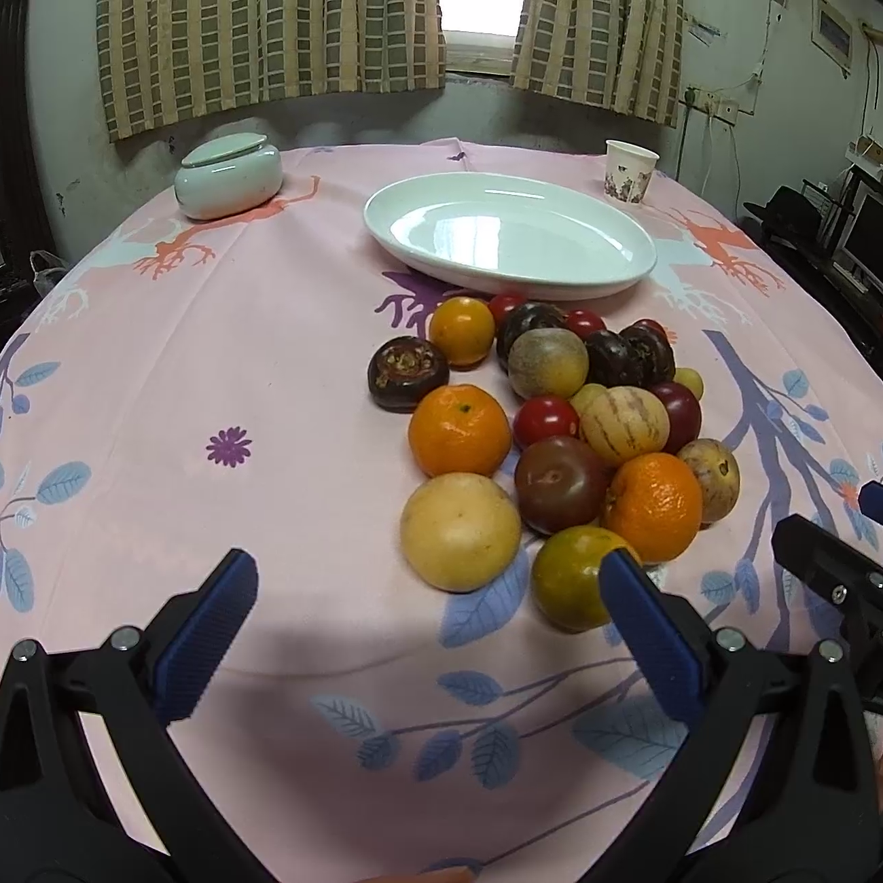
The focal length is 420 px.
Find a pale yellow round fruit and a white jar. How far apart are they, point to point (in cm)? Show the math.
Pale yellow round fruit: at (458, 526), depth ≈ 14.3 cm
White jar: at (231, 173), depth ≈ 36.4 cm
Offset in the image plane ≈ 39.4 cm
Depth offset = 36.4 − 14.3 = 22.1 cm
Distance = √(offset in the image plane² + depth offset²) = √(39.4² + 22.1²) = 45.2 cm
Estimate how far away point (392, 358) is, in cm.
21.5
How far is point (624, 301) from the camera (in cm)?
29.7
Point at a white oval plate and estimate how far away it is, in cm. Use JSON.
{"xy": [481, 231], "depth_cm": 35.2}
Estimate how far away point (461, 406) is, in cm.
17.5
